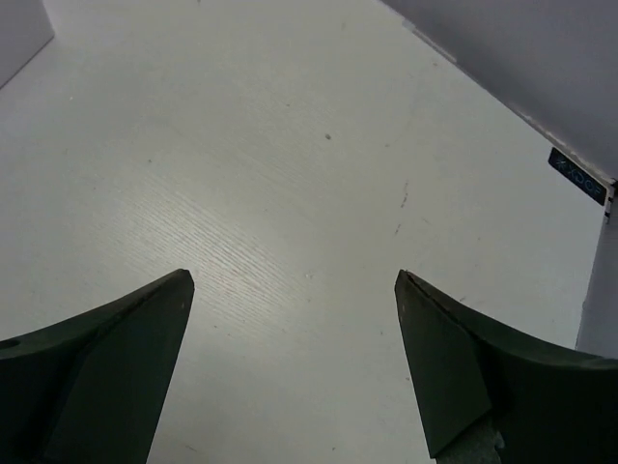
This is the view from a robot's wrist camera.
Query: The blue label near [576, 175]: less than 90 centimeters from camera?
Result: Yes
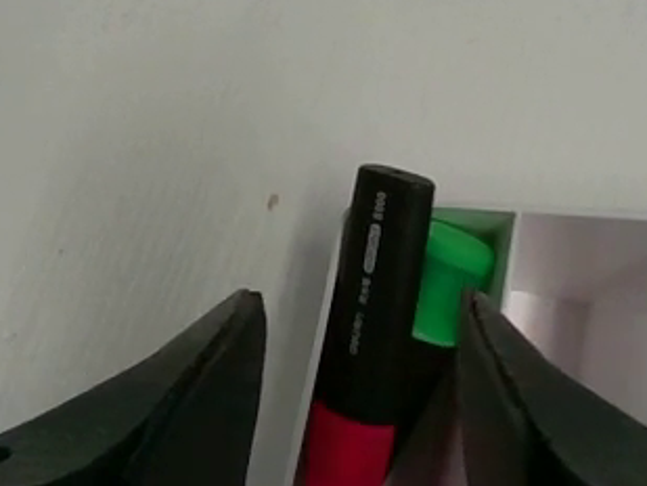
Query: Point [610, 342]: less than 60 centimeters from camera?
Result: Yes
